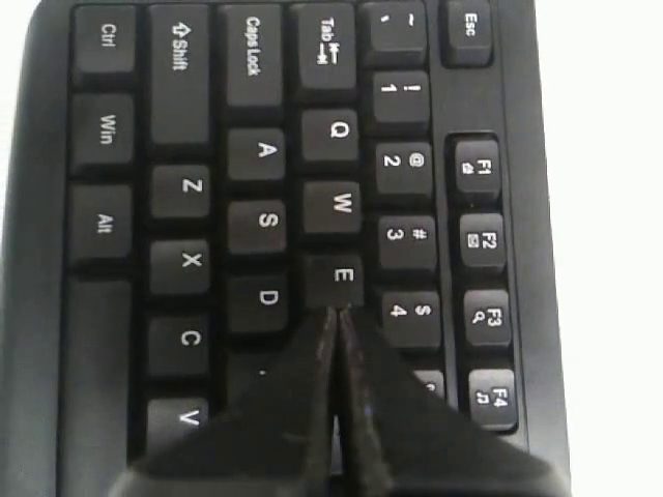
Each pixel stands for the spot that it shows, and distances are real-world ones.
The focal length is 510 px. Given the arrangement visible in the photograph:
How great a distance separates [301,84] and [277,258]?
4.6cm

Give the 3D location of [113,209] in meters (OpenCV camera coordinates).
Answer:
(-0.055, -0.004, 0.130)

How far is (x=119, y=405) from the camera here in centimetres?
12.5

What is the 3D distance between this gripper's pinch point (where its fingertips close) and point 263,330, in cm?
2.1

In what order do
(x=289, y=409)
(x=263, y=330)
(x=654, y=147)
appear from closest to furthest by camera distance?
(x=289, y=409), (x=263, y=330), (x=654, y=147)

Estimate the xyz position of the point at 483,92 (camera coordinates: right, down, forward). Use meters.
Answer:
(0.041, -0.036, 0.139)

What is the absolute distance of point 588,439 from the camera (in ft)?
0.465

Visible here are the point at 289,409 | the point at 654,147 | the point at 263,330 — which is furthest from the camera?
the point at 654,147

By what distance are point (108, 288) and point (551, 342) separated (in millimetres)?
113

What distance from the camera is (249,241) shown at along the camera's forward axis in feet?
0.425

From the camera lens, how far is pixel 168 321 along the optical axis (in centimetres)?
12.7

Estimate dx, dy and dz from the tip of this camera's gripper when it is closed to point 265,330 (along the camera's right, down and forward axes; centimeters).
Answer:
(-1.8, -0.8, 0.7)

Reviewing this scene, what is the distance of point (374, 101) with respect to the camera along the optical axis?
135 mm

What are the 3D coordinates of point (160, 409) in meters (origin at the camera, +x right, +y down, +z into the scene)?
(-0.041, 0.044, 0.124)

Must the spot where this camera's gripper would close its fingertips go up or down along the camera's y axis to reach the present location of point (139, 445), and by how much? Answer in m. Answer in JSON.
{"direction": "down", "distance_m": 0.019}

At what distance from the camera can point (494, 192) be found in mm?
133

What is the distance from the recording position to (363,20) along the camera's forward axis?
138mm

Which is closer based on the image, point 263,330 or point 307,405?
point 307,405

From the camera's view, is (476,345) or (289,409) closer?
(289,409)

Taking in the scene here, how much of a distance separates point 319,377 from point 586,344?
9.6 cm

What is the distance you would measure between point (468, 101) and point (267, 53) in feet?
0.181

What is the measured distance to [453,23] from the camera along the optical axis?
13.8 centimetres

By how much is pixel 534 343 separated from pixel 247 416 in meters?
0.088

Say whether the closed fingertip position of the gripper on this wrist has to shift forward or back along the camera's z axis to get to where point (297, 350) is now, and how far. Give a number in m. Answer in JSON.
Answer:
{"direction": "back", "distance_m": 0.026}

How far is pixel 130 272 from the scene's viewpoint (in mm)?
129

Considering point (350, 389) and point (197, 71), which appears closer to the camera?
point (350, 389)
